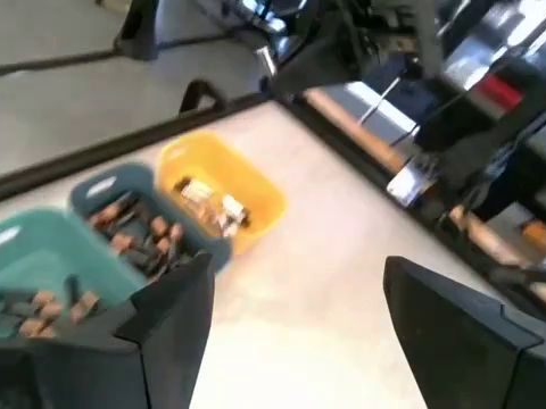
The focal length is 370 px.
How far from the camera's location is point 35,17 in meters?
1.966

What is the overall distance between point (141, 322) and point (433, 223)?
0.679 meters

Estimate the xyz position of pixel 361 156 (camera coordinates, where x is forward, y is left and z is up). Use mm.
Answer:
(726, -170, 94)

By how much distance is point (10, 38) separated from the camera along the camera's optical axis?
5.828 ft

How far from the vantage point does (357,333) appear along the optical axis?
45.8cm

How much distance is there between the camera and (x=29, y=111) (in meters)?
1.540

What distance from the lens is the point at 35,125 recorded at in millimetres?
1515

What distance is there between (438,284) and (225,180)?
0.429 metres

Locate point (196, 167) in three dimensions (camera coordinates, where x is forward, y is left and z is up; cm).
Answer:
(49.6, 10.5, 5.0)

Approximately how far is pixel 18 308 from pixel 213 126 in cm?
38.3

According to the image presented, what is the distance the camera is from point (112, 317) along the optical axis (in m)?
0.067

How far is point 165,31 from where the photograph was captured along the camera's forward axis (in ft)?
8.186

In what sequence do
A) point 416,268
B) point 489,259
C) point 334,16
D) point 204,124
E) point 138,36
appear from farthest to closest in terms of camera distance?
point 138,36 → point 489,259 → point 204,124 → point 334,16 → point 416,268

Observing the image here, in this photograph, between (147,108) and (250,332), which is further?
(147,108)

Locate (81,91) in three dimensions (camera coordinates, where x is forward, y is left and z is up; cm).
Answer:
(177.0, 94.7, 55.8)

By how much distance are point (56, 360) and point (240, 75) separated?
2697 millimetres

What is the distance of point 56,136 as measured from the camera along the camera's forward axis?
152.6 centimetres

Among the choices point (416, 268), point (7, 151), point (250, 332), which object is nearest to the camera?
point (416, 268)

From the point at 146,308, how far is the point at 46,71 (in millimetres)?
2109

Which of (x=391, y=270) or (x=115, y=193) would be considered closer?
(x=391, y=270)

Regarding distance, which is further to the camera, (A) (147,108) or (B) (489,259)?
(A) (147,108)

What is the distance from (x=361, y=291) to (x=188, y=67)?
2.179 m

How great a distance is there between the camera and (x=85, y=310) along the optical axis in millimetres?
319
